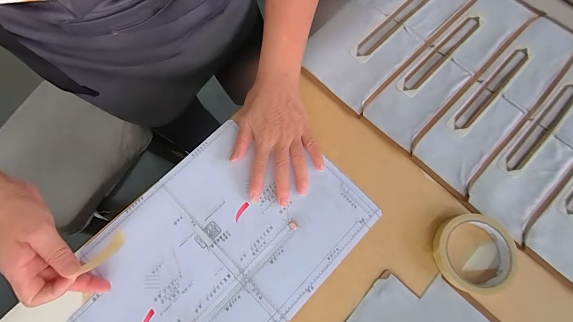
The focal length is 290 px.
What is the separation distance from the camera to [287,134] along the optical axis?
1.282ft

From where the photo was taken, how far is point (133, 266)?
0.373 meters

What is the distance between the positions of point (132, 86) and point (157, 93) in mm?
70

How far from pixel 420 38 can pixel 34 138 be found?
842mm

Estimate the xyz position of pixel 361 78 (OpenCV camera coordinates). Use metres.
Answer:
(0.113, -0.125, 0.445)

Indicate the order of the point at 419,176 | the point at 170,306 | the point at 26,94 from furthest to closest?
1. the point at 26,94
2. the point at 419,176
3. the point at 170,306

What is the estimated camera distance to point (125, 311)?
0.359 meters

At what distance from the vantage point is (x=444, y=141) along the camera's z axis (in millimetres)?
418

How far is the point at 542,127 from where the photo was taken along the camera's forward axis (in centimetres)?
42.9

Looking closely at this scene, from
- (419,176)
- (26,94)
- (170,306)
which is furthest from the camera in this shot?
(26,94)

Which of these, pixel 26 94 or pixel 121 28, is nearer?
pixel 121 28

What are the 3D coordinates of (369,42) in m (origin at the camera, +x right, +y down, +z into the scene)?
(0.131, -0.187, 0.464)

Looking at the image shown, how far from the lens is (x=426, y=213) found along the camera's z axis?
15.78 inches

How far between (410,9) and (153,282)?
1.812ft

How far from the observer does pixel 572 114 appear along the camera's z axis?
0.423 meters

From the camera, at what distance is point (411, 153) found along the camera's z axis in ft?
1.356

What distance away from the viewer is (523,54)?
0.459 meters

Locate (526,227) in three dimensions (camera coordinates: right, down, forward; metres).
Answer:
(0.316, 0.088, 0.387)

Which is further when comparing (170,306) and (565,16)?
(565,16)

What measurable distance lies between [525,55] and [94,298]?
2.300ft

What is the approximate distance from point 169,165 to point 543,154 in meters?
1.170

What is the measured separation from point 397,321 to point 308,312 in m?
0.106
